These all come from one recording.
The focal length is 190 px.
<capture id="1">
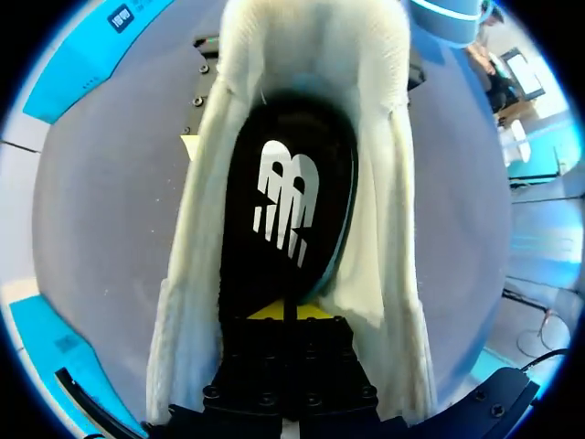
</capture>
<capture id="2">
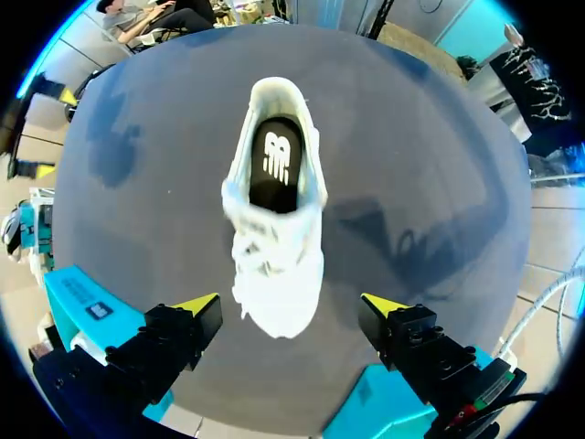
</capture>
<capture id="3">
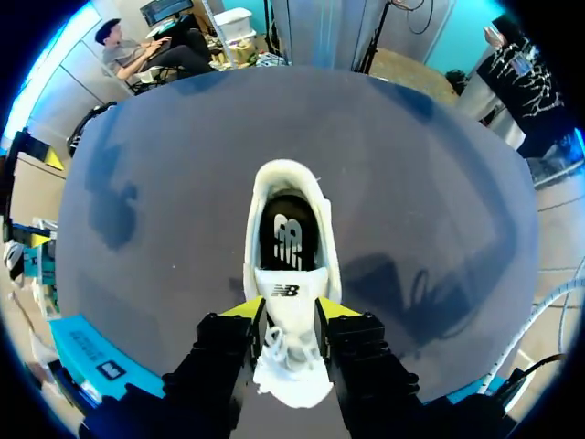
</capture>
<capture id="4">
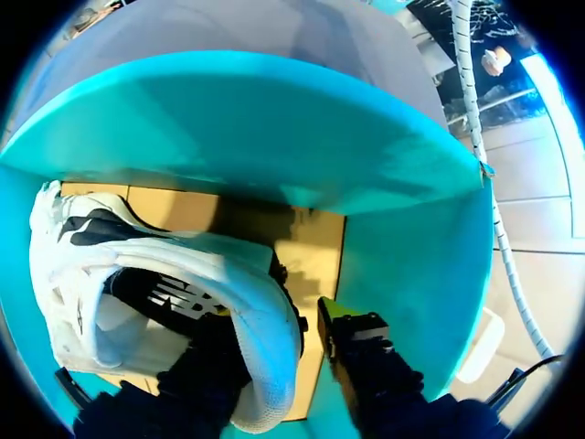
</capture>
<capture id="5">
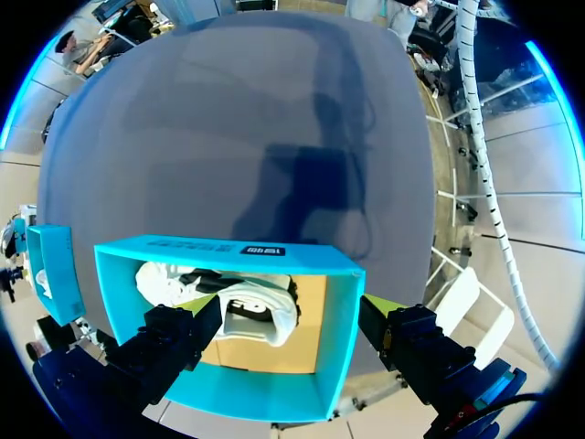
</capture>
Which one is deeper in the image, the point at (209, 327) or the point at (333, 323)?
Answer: The point at (333, 323)
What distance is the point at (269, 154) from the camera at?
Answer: 12.4 in
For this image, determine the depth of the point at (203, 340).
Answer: 3.0 in
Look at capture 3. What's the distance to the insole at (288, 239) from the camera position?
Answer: 8.0 in
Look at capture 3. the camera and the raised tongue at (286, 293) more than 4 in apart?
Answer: Yes
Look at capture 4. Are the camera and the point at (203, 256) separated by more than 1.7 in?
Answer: Yes
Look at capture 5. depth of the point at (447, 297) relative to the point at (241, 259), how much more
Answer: 20.4 in
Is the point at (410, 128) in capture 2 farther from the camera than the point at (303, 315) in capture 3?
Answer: Yes
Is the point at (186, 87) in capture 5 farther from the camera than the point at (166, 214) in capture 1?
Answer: Yes
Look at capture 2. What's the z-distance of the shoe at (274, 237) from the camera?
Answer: 6.2 in
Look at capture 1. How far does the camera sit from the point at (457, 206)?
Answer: 5.6 in
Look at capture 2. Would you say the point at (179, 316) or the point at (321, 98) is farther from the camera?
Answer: The point at (321, 98)
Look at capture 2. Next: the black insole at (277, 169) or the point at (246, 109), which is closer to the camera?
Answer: The black insole at (277, 169)
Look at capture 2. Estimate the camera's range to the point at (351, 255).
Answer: 10.0 in
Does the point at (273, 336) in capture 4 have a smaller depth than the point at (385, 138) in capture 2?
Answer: Yes
